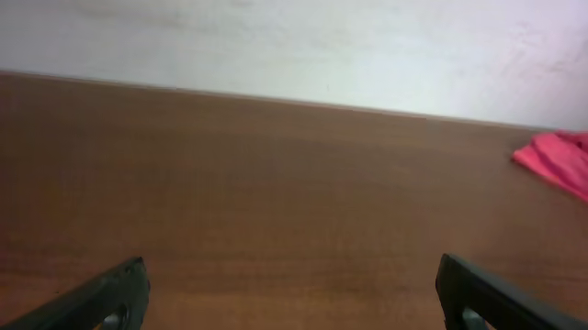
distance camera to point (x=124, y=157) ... 0.406 m
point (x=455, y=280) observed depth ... 0.085 m
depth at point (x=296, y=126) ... 0.541 m
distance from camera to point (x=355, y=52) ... 0.573 m
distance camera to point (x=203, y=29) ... 0.534 m
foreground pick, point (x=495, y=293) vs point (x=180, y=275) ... point (x=495, y=293)
